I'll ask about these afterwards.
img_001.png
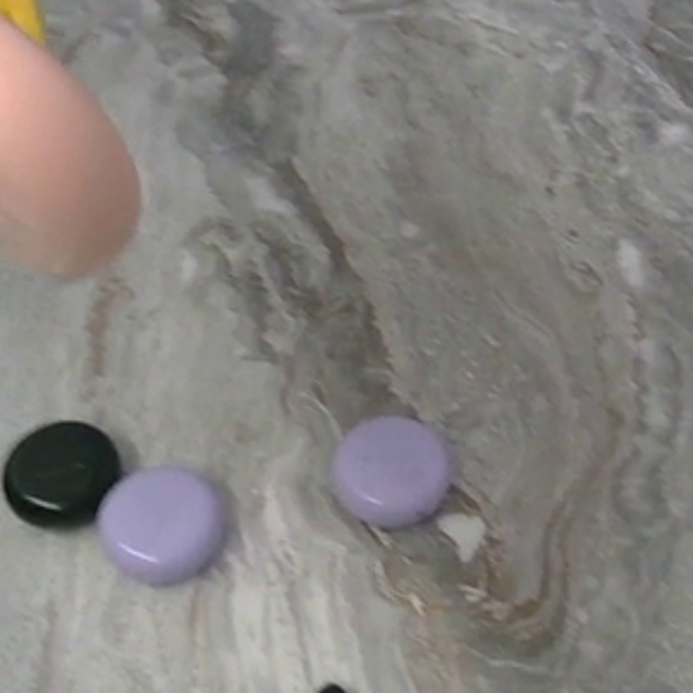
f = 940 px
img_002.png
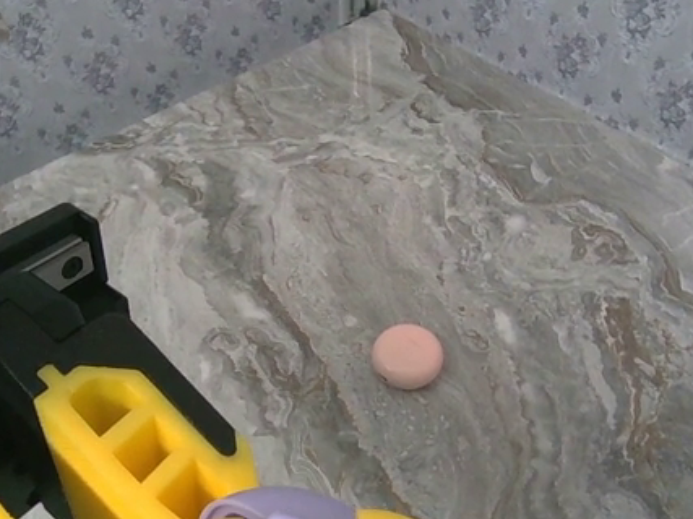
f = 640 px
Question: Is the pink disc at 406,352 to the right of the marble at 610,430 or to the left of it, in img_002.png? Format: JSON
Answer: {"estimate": "left"}

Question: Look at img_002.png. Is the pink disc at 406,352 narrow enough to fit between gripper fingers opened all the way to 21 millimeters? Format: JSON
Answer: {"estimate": false}

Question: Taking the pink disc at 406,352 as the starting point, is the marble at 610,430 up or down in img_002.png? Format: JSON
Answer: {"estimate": "down"}

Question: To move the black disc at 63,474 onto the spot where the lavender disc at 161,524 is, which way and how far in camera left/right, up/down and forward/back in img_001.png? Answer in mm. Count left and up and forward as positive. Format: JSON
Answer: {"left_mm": -44, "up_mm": -19, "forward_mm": -15}

